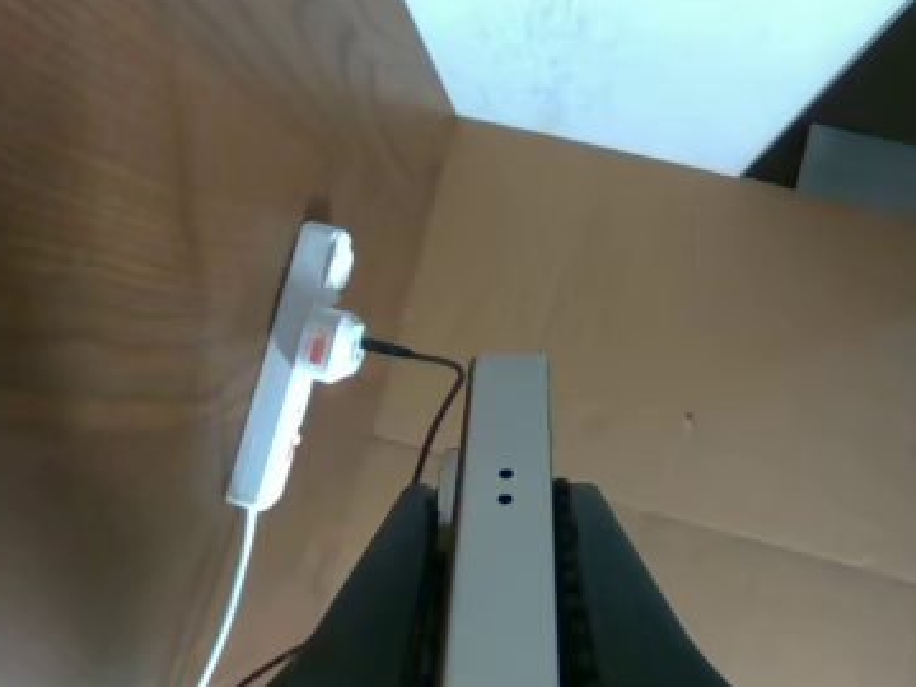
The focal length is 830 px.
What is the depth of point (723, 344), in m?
0.98
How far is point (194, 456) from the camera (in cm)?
51.4
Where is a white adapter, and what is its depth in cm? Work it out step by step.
Location: (311, 352)
Edges: (273, 503), (345, 235)
Apparent span = √((345 − 273)² + (503 − 235)²) = 278 px
Physical span ≈ 20.3 cm
Depth = focal length × physical span / apparent span = 830 × 20.3 / 278 = 60.6 cm
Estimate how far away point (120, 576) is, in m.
0.45
